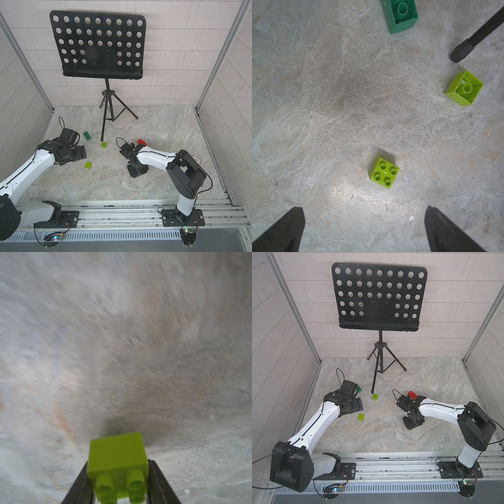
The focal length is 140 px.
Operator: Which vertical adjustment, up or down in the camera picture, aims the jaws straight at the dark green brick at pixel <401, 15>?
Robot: Up
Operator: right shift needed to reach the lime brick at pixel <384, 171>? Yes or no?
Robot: Yes
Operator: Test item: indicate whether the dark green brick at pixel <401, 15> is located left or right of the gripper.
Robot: Right
